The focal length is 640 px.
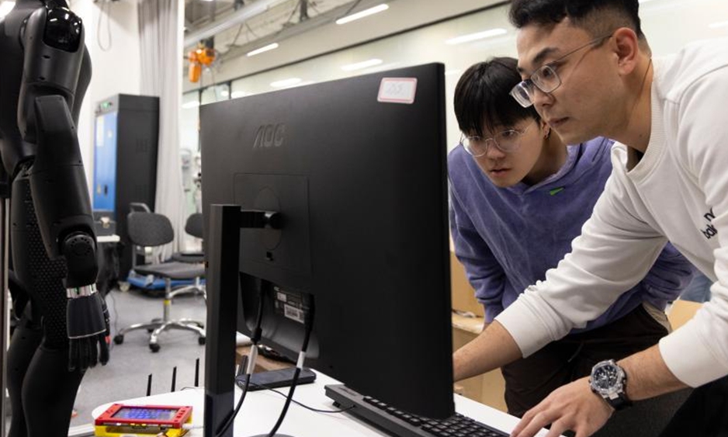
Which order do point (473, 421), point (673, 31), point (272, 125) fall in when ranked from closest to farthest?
point (272, 125)
point (473, 421)
point (673, 31)

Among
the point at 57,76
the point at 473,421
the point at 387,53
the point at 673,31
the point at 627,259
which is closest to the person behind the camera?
the point at 473,421

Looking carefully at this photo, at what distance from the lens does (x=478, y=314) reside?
2709mm

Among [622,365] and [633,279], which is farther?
[633,279]

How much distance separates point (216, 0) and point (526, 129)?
26.7 feet

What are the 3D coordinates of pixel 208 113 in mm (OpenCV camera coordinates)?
(-243, -164, 997)

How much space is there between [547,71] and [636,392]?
1.72 feet

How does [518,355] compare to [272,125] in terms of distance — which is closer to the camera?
[272,125]

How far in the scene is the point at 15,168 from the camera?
1582 millimetres

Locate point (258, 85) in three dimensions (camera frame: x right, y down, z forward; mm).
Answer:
(-1647, -2063, 9920)

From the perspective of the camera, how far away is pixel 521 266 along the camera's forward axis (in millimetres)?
1544

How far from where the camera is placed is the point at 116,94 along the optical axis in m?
5.74

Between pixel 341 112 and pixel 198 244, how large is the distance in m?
6.39

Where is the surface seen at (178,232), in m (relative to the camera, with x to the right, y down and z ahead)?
(-1.63, 0.12, 5.62)

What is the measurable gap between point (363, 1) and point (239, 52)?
11.3ft

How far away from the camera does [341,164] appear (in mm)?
731

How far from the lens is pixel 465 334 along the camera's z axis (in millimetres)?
2379

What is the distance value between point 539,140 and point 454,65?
5.09 m

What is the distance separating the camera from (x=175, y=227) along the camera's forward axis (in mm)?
5603

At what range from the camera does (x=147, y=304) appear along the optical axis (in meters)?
5.28

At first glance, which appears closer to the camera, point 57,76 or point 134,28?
point 57,76

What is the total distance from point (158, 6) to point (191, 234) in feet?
7.16

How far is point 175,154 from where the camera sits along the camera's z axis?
563cm
